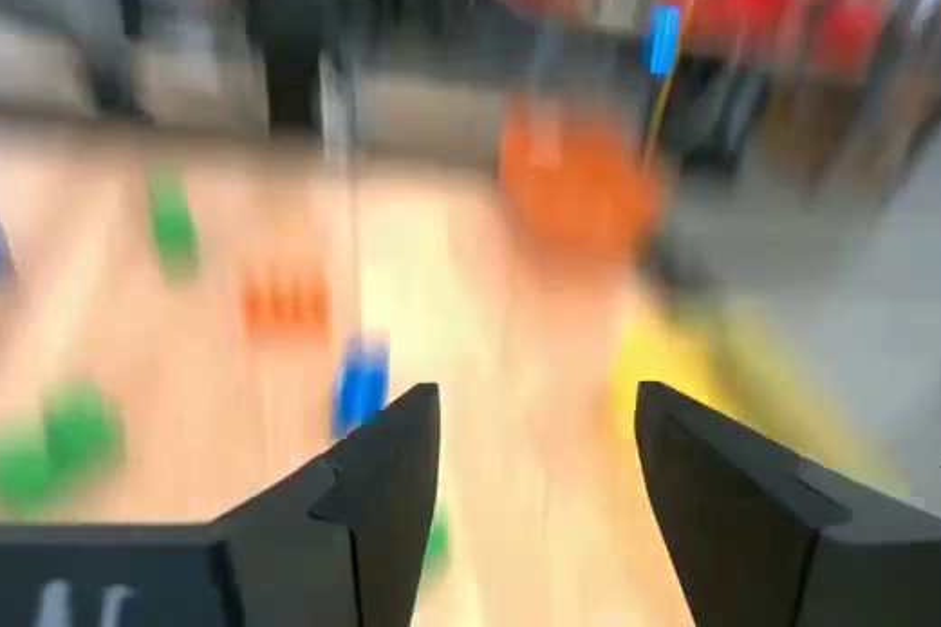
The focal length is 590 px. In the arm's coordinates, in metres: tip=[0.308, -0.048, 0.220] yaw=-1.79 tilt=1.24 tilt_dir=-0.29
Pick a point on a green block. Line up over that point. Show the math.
Green block: pixel (82, 416)
Spot straight below the gripper: below the picture
Error right in the picture: about -0.191 m
Error up in the picture: about 0.130 m
Picture right, in the arm's axes = (cos(yaw), sin(yaw)) = (cos(-1.79), sin(-1.79)) = (-0.217, -0.976)
Picture up, in the arm's axes = (-sin(yaw), cos(yaw)) = (0.976, -0.217)
Move = error right * picture right + error up * picture up = -0.191 * (-0.217, -0.976) + 0.130 * (0.976, -0.217) = (0.168, 0.158) m
New position = tip + move = (0.308, -0.048) + (0.168, 0.158) = (0.476, 0.110) m
Distance to move = sqrt(0.168^2 + 0.158^2) = 0.231 m
Lined up to begin with (within 0.02 m)? 0.231 >= 0.02, so no
